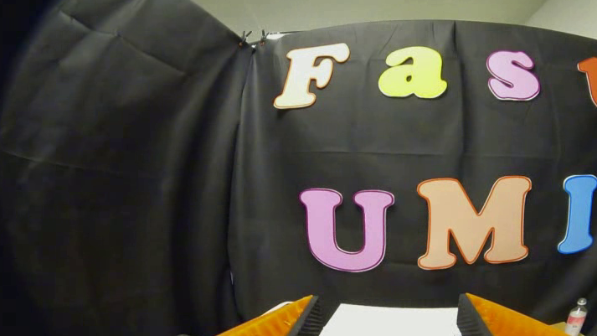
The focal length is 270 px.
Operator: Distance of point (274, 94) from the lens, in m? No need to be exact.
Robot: 1.03 m
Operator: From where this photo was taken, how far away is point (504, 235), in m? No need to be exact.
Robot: 0.58 m
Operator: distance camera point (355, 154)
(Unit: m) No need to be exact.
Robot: 0.84 m
